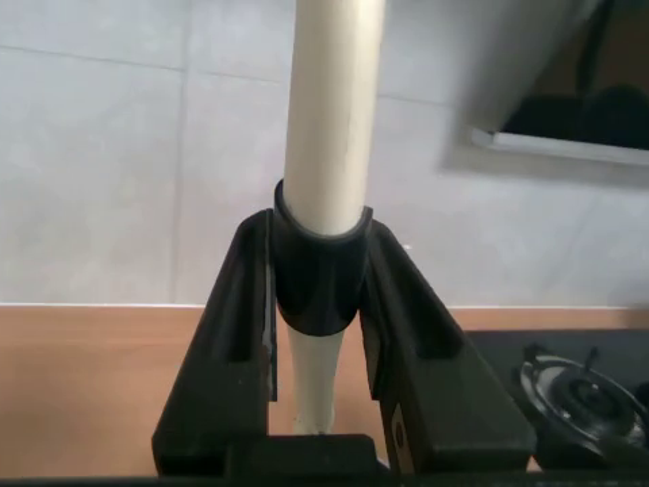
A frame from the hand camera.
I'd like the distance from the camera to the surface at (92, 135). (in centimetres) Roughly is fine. 62 centimetres.
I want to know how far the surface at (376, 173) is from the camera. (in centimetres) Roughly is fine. 76 centimetres.
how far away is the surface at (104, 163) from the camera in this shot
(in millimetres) 641 millimetres.
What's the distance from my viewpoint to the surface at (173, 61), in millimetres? 599 millimetres.
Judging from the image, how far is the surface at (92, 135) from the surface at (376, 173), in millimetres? 450 millimetres.
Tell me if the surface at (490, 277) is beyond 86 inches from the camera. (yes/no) No.
